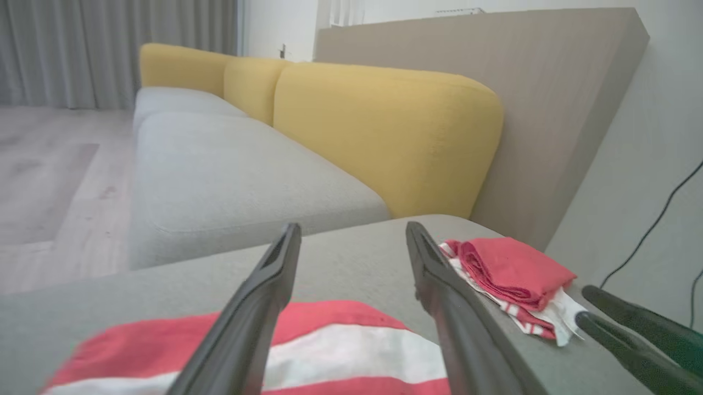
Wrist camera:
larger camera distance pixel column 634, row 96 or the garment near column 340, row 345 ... Pixel column 634, row 96
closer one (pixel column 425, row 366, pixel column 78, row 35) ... Pixel column 425, row 366
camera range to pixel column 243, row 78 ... 1824 millimeters
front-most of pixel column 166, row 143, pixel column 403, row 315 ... Pixel column 403, row 315
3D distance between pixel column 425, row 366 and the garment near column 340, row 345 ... 72 millimeters
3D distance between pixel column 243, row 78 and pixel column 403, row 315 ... 2012 millimeters
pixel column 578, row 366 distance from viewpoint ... 270 millimeters
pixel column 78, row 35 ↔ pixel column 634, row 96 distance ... 3849 millimeters
